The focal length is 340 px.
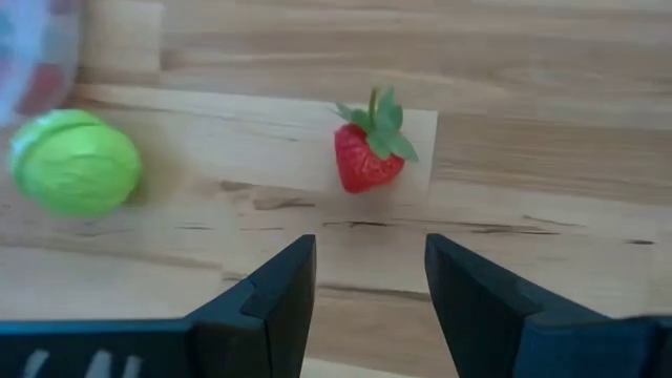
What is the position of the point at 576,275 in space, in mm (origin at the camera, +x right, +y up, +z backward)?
(112, -40, -162)

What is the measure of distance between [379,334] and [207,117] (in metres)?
0.144

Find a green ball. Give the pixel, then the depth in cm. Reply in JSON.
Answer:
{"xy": [77, 162], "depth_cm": 14.7}

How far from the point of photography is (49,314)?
0.199m

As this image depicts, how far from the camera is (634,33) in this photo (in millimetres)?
154

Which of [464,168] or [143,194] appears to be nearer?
[464,168]

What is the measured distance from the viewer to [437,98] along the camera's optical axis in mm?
166

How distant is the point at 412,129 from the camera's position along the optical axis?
0.168m

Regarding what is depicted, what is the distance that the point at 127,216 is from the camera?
18.9 cm

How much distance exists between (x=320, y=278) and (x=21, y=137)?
0.148m

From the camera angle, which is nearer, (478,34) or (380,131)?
(380,131)

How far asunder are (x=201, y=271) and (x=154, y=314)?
0.038 metres

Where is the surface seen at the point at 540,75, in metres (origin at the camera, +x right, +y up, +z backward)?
(0.093, 0.055, -0.160)

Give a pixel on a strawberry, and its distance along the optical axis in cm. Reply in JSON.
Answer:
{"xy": [368, 158], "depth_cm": 14.1}

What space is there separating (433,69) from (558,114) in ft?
0.205

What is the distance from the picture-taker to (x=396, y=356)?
0.176 meters

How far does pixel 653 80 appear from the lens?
15.4 cm

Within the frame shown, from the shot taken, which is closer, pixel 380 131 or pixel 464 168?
pixel 380 131

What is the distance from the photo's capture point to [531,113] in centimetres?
16.1
